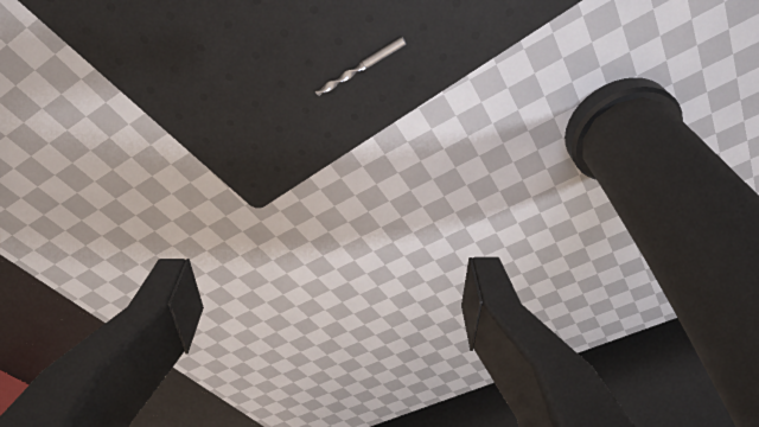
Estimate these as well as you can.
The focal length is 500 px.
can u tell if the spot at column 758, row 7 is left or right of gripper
right
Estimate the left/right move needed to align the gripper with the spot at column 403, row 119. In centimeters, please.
right by 3.9 cm
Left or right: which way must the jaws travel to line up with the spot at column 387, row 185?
right
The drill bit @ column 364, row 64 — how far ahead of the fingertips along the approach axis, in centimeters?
27.6 cm
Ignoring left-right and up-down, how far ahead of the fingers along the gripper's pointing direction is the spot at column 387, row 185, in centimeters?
28.5 cm
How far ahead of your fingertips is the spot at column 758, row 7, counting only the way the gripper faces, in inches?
11.3 in
